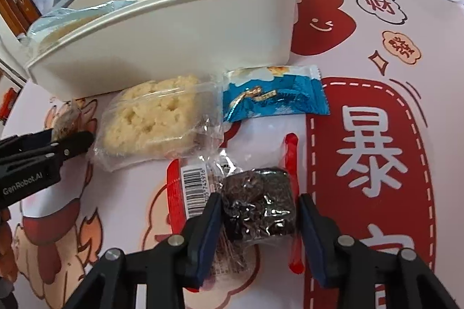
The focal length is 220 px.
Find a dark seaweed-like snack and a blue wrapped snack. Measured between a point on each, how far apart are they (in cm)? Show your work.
Dark seaweed-like snack: pixel (259, 205), depth ≈ 10.7 cm
Blue wrapped snack: pixel (275, 96), depth ≈ 14.0 cm
Difference across the image ≈ 6.3 cm
Depth difference = 14.0 - 10.7 = 3.3 cm
Total distance = √(difference across the image² + depth difference²) = √(6.3² + 3.3²) = 7.1 cm
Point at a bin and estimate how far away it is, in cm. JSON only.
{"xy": [174, 39], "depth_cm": 13.2}
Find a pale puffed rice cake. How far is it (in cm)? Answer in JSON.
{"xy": [152, 119], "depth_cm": 13.2}
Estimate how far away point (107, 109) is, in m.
0.144
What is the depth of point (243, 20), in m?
0.120
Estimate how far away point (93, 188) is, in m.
0.144
